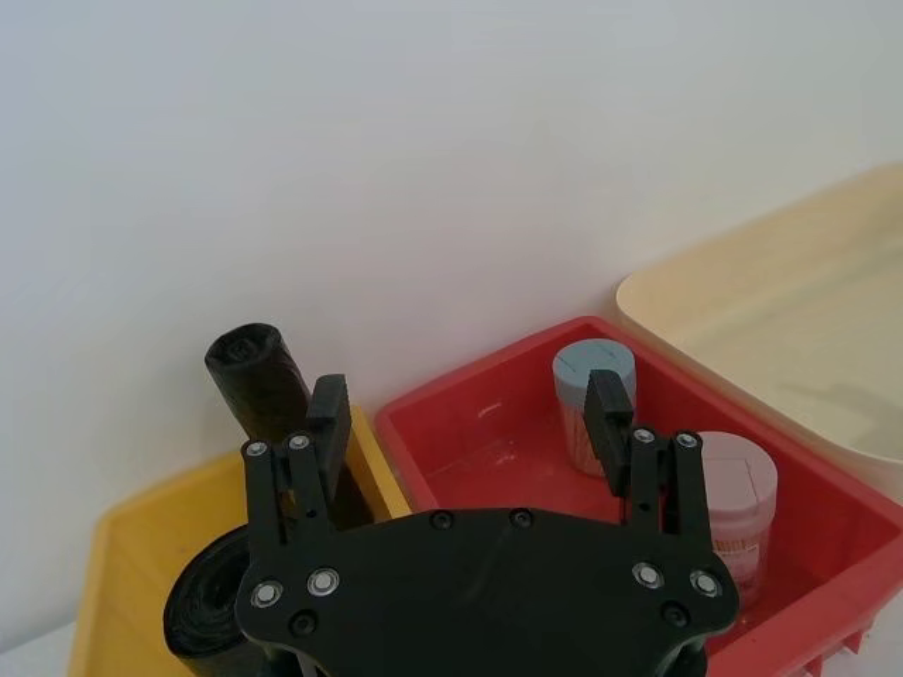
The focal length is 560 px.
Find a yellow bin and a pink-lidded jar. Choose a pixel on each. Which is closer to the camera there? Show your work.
Yellow bin: pixel (148, 536), depth ~ 35.6 cm
Pink-lidded jar: pixel (741, 473), depth ~ 25.0 cm
Comparison: 25.0 < 35.6
Closer to the camera: pink-lidded jar
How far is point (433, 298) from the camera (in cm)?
38.2
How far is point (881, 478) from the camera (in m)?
0.240
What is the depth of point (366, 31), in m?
0.301
